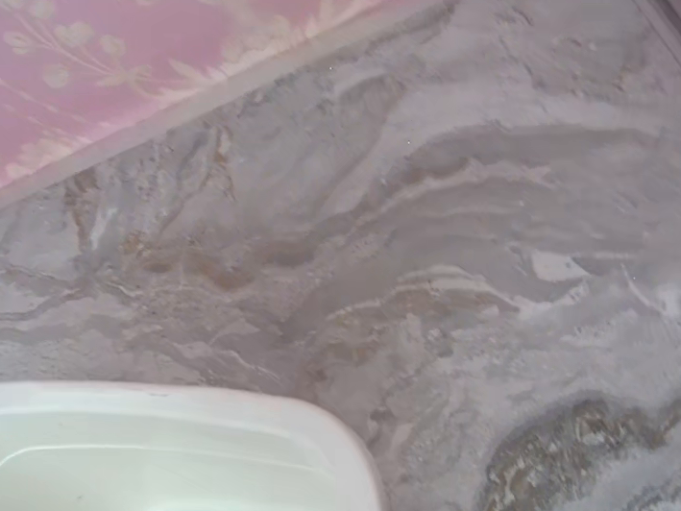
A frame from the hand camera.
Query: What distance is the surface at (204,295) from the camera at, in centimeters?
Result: 48.9 cm
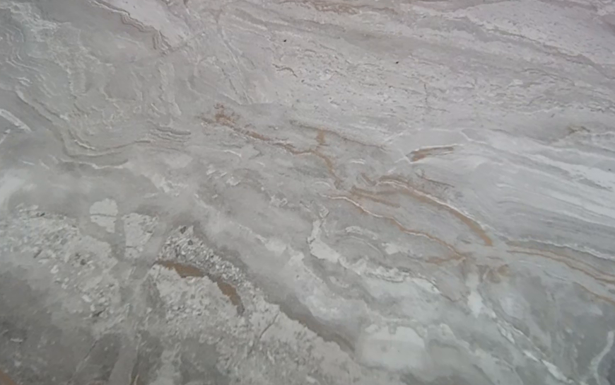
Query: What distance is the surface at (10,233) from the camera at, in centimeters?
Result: 18.5 cm
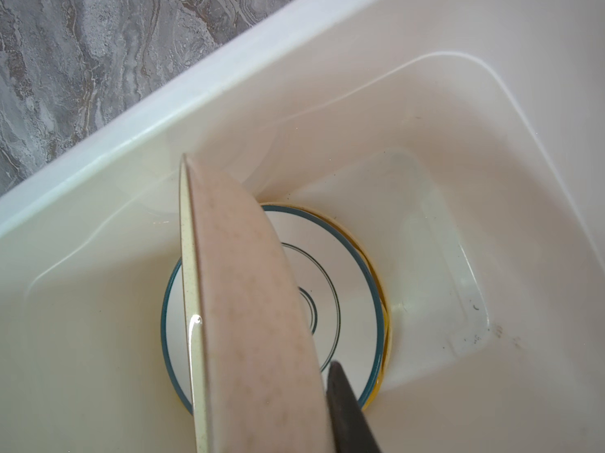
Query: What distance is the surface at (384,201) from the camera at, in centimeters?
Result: 25.5 cm
